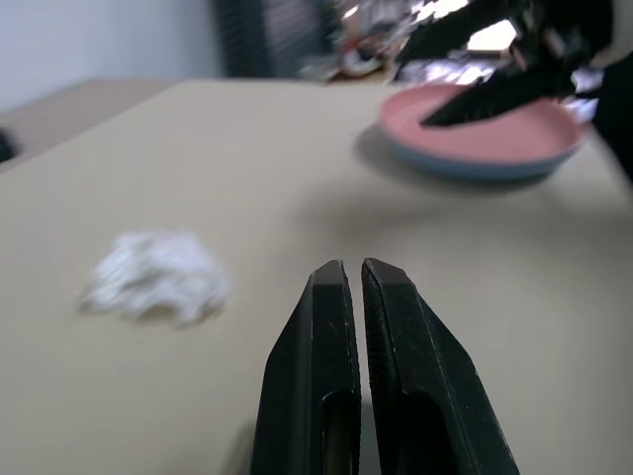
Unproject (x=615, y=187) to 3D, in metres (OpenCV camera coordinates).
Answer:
(0.242, -0.042, 0.314)

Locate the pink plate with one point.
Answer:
[474, 134]

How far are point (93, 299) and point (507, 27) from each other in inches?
11.25

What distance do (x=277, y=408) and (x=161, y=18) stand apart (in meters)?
0.984

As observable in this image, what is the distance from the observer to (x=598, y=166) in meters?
0.340

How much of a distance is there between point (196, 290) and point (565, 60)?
241 mm

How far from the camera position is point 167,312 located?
22.3cm

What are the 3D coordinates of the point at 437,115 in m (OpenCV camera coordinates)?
(0.072, -0.074, 0.233)

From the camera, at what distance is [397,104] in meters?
0.422

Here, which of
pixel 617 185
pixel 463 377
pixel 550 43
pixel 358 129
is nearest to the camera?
pixel 463 377

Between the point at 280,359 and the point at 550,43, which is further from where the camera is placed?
the point at 550,43

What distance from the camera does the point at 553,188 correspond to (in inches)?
12.44

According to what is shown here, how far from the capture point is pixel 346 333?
0.067m

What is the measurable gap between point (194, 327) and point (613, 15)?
274 mm

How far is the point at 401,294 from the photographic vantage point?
76mm

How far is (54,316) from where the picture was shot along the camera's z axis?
0.225 meters

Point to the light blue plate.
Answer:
[466,168]

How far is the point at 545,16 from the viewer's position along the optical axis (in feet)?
0.695

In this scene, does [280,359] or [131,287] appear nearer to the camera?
[280,359]
